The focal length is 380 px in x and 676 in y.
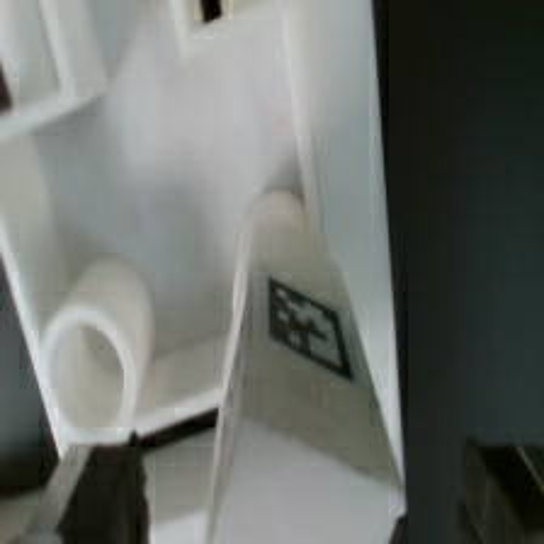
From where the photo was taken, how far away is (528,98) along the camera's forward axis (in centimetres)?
14.8

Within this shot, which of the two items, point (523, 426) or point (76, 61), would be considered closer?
point (76, 61)

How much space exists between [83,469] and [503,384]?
172mm

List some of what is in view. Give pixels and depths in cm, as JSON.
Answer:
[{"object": "tagged white post", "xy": [304, 329], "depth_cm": 9.2}, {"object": "rounded white form", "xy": [98, 353], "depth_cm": 16.1}]

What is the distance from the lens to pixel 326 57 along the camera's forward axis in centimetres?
11.5

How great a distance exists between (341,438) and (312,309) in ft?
0.099

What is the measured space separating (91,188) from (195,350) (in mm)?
54

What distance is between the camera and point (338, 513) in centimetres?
6.9

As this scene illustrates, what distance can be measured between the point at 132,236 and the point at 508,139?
14.9 centimetres

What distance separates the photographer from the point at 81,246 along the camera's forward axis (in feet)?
0.497

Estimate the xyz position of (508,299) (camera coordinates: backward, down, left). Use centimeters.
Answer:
(-16.5, 0.8, -10.0)

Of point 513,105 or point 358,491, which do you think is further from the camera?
point 513,105

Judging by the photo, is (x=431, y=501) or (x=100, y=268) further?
(x=431, y=501)

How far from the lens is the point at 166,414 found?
5.49 inches

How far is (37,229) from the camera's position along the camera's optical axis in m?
0.139

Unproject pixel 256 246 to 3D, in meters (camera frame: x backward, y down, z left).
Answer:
(-0.113, -0.004, 0.006)

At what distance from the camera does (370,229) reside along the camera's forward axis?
0.413ft

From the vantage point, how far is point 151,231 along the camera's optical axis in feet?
0.498
